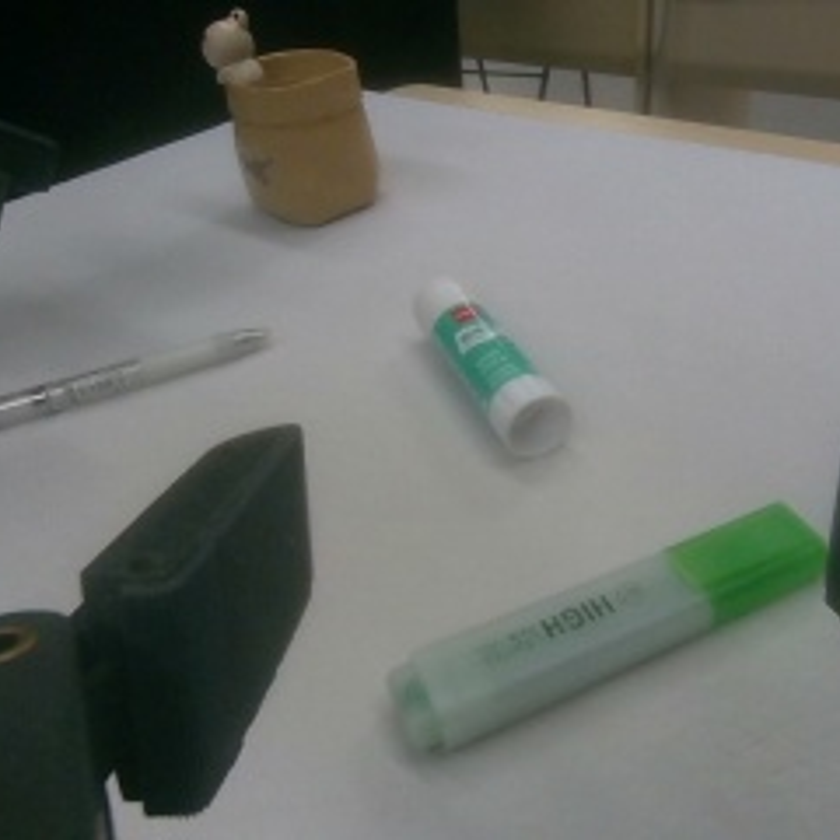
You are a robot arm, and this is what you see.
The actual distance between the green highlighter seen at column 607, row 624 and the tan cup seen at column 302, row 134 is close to 32.2 centimeters.
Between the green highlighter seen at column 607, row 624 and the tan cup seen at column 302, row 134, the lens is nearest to the green highlighter.
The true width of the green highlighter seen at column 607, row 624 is 2.4 centimeters.
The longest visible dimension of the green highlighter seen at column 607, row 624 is 12.1 centimeters.
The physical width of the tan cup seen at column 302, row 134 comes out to 7.1 centimeters.
